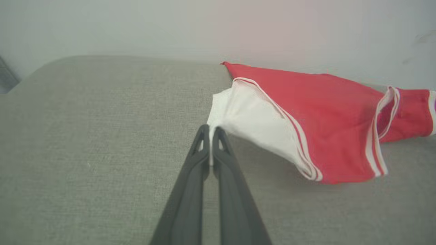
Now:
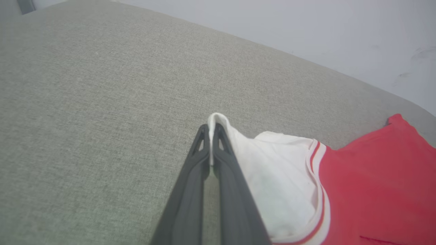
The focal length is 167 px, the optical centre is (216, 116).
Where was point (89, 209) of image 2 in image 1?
out of view
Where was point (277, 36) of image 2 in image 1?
[280, 59]
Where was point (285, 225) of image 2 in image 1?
out of view
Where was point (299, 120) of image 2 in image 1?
[345, 206]
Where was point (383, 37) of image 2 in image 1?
[393, 40]
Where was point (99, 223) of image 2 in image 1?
out of view
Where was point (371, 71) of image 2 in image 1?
[383, 74]
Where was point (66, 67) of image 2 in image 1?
[66, 213]
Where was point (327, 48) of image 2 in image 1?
[334, 61]
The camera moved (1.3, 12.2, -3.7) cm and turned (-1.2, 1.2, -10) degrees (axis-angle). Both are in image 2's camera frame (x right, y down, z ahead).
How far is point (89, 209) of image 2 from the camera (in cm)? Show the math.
Match in image 1: out of view, so can't triangulate
Depth ≈ 11.8 cm
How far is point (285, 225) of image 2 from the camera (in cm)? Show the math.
Match in image 1: out of view, so can't triangulate
Depth ≈ 13.5 cm
